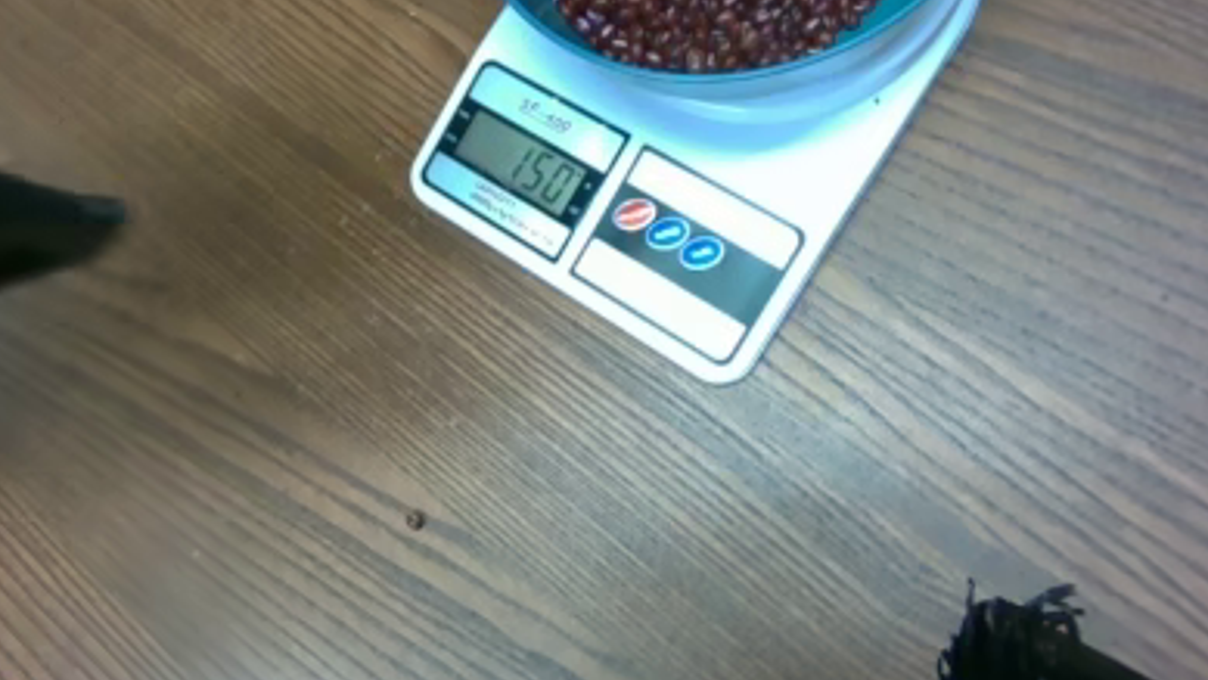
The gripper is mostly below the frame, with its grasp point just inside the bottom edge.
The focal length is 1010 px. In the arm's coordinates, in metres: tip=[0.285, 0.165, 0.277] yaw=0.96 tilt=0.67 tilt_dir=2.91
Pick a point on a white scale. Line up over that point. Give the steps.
White scale: pixel (663, 194)
Spot straight below the gripper: (692, 521)
Gap right in the picture ≈ -0.005 m
Gap up in the picture ≈ 0.117 m
Picture right, in the arm's axes = (cos(yaw), sin(yaw)) = (cos(0.96), sin(0.96)) = (0.574, 0.819)
Picture up, in the arm's axes = (-sin(yaw), cos(yaw)) = (-0.819, 0.574)
Move = gap right × picture right + gap up × picture up = -0.005 × (0.574, 0.819) + 0.117 × (-0.819, 0.574) = (-0.099, 0.063) m
New position = tip + move = (0.285, 0.165) + (-0.099, 0.063) = (0.186, 0.228) m
Distance to move = √((-0.099)² + 0.063²) = 0.117 m
Lined up before moving (within 0.02 m)? 0.117 ≥ 0.02, so no
